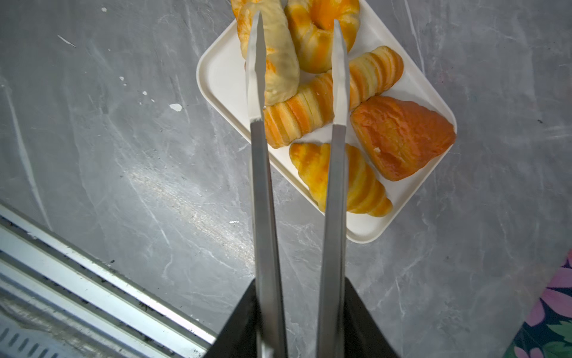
Starting at the gripper's fingertips, how far do you go along each camera axis (x right, y down, z forward) to get to the triangle? Answer in centimeters as x, y, z.
Answer:
(12.1, -9.1, 14.7)
Suppose the fingertips of the gripper sit at the origin. Along the camera axes, x right, y down, z forward, where is the twisted roll, in centimeters?
Answer:
(-1.4, -14.4, 8.6)
